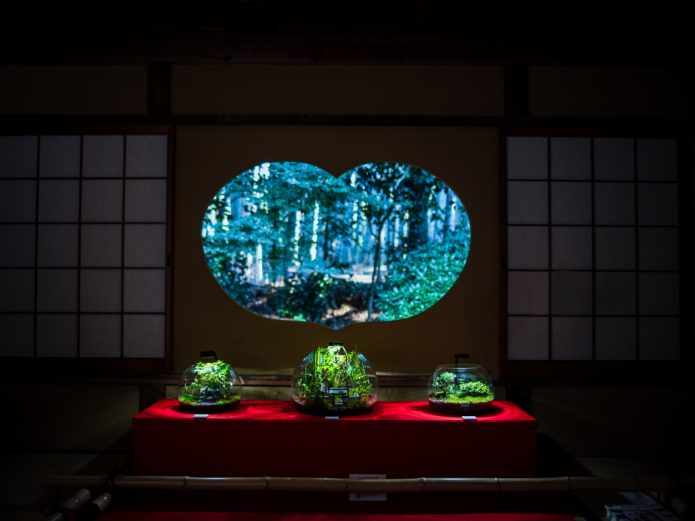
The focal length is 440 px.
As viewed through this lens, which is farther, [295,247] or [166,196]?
[295,247]

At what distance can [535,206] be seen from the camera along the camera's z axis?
3.34 m

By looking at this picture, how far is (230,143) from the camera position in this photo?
3316mm

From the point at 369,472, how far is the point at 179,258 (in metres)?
2.00

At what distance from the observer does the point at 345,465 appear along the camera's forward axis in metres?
2.50

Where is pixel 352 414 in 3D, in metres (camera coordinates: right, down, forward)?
(0.03, 0.91, 2.61)

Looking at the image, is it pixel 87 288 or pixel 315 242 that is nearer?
pixel 87 288

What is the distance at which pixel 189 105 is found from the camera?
331 cm

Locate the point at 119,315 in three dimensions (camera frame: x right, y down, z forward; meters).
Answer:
(-1.72, 0.42, 3.29)

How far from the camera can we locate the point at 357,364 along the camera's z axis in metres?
2.67

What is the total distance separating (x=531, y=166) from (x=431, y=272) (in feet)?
10.3

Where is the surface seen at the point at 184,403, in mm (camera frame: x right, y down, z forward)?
(-991, 869, 2665)

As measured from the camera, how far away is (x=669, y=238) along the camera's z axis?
337 centimetres

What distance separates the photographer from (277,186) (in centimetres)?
591

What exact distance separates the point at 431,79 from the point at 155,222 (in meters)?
2.35

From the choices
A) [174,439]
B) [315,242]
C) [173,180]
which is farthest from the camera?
[315,242]

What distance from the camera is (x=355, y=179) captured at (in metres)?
6.18

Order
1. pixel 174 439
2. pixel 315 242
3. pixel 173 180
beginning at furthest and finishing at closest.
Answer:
pixel 315 242 → pixel 173 180 → pixel 174 439

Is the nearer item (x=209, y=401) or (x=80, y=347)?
(x=209, y=401)

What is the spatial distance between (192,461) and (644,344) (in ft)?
10.7

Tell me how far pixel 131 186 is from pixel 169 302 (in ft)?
3.07

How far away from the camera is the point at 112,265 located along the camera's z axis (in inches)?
130

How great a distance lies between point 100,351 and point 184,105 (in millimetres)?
1961
